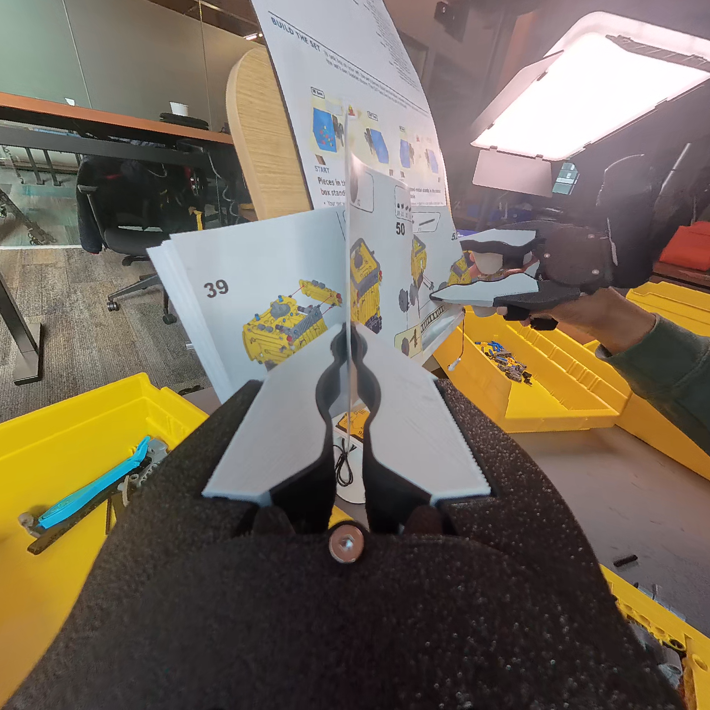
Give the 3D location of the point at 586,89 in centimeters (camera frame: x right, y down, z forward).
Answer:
(32.7, -37.5, 42.1)

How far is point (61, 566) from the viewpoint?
0.238 m

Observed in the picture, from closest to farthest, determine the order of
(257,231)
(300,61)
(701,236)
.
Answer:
(257,231) < (300,61) < (701,236)

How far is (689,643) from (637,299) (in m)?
0.709

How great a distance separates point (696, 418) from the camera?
299 millimetres

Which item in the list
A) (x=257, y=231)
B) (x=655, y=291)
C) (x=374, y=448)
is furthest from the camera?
(x=655, y=291)

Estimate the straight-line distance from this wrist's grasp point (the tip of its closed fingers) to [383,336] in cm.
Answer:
5.7

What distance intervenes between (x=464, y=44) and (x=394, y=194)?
14.828 feet

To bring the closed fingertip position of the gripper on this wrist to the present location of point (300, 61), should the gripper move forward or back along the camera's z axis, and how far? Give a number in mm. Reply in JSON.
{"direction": "forward", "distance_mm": 41}

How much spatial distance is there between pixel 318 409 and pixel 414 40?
4.515m

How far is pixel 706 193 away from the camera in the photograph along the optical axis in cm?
335.5

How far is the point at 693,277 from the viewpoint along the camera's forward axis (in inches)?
84.47

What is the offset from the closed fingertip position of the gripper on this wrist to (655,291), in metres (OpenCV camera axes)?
(0.674, -0.128, 0.516)

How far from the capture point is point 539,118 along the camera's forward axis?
493 mm

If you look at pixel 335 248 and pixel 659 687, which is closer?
pixel 659 687

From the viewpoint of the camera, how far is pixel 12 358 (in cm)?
141.6

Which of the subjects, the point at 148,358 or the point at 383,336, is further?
the point at 148,358

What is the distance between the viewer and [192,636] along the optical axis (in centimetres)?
4.2

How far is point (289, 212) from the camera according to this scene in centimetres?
18.0

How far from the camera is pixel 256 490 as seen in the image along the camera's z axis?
0.211 ft

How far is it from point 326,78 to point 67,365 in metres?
1.841

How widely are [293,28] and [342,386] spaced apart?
23.2 centimetres

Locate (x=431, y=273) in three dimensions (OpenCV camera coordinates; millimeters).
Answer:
(79, -83, 306)

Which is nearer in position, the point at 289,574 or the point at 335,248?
the point at 289,574

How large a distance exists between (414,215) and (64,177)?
367.5 centimetres

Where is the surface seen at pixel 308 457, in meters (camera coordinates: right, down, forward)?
(-0.011, 0.025, 0.071)

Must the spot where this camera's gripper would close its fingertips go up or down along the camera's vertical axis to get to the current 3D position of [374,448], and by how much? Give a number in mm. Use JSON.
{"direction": "down", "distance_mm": 38}
